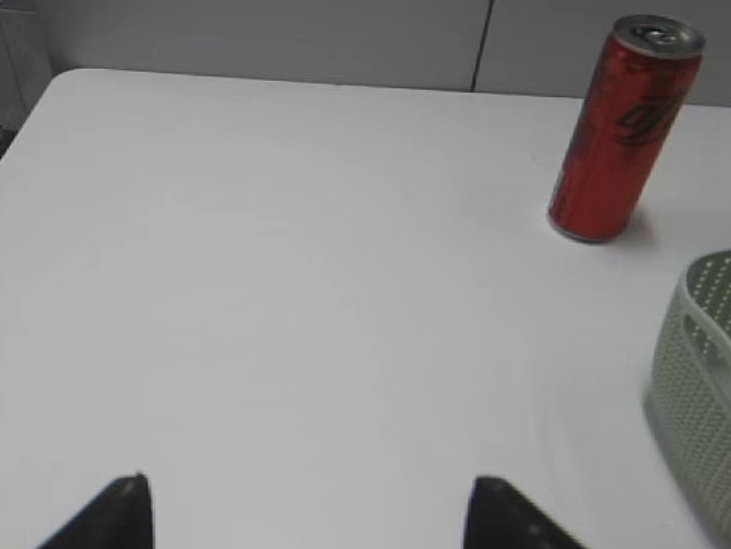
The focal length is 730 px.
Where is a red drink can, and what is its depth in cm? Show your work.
Position in the image: (651, 59)
Edges: (582, 110), (661, 145)
Size in the image = √((661 − 582)² + (145 − 110)²) = 86 px
Actual size ≈ 5.4 cm
Depth = focal length × actual size ÷ size in the image = 730 × 5.4 ÷ 86 = 45.8 cm
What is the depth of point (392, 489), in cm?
39.7
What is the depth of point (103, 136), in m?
0.62
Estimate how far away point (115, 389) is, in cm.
44.0
